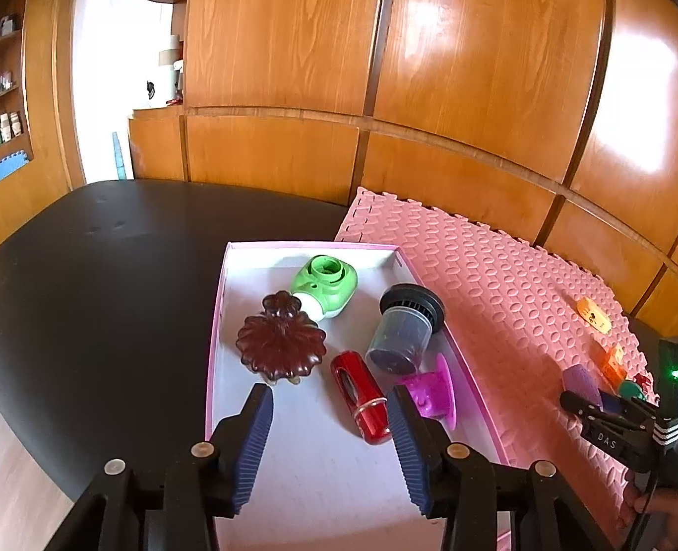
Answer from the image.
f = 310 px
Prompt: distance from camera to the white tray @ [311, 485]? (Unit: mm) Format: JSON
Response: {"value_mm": 157}

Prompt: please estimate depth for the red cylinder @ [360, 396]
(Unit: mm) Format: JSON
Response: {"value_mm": 192}

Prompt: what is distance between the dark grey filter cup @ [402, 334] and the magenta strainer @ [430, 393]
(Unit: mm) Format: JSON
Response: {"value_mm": 49}

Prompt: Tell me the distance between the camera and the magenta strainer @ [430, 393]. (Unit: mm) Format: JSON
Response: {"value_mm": 188}

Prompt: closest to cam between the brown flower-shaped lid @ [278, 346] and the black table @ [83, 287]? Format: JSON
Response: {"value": "brown flower-shaped lid"}

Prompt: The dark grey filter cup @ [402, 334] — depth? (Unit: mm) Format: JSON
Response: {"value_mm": 217}

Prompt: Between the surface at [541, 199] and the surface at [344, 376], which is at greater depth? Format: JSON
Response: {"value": "surface at [541, 199]"}

